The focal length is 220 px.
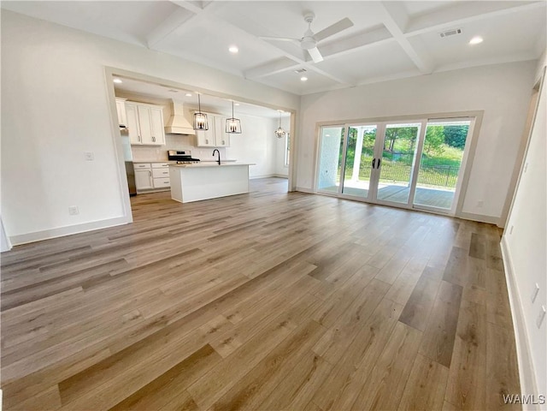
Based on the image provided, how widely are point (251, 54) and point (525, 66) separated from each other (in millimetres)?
4653

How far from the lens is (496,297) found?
203cm

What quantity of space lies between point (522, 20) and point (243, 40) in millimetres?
3715

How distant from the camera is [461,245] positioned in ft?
10.4

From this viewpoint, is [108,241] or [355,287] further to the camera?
[108,241]

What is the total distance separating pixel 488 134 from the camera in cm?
410

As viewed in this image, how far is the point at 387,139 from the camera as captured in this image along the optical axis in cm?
533

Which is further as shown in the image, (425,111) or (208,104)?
(208,104)

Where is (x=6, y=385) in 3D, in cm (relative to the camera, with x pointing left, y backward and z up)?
(147, -121, -99)

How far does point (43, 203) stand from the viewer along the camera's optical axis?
3.07 metres

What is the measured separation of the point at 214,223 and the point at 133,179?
3.98 m

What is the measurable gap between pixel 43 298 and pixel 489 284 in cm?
420

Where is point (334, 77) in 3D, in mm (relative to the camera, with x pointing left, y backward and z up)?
(-1391, -5004, 2909)

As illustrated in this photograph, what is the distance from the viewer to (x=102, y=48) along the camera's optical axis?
127 inches

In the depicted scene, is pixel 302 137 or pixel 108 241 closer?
pixel 108 241

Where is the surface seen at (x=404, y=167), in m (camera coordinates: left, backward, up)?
(-3.10, -5.20, 0.90)

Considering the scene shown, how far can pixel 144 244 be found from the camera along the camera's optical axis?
9.87ft

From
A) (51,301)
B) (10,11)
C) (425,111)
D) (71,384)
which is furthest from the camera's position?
(425,111)

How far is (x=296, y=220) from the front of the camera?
4156 millimetres

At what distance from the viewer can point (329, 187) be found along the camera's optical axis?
6.78 metres

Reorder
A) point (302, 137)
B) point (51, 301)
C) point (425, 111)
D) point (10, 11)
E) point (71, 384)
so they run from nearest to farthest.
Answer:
point (71, 384), point (51, 301), point (10, 11), point (425, 111), point (302, 137)

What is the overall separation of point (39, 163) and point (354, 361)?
4295 millimetres

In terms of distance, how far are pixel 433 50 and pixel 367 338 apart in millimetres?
4638
